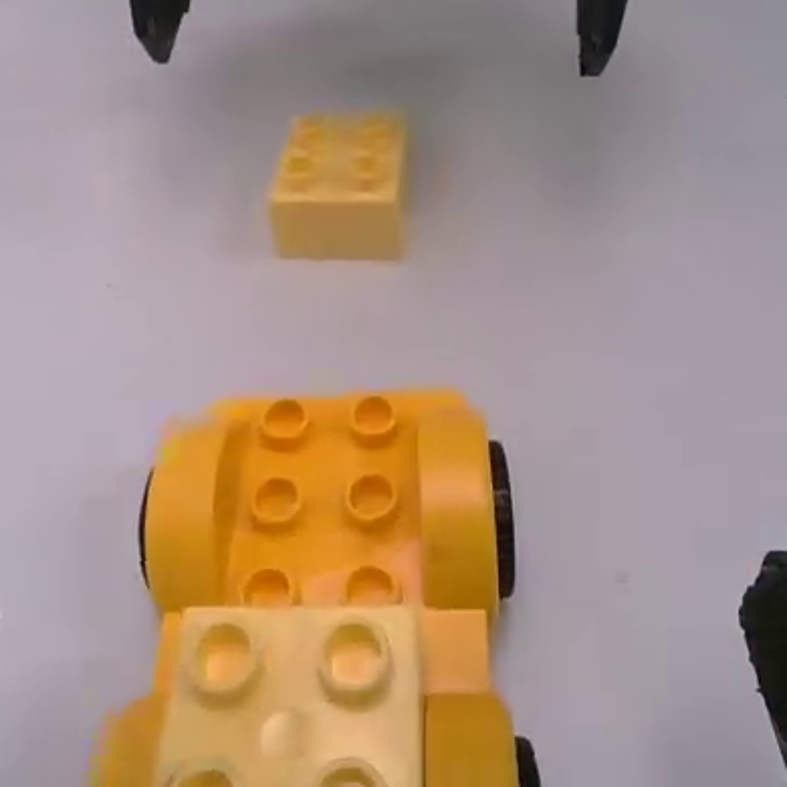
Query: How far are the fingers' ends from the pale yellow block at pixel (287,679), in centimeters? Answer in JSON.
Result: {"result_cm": 1.7}
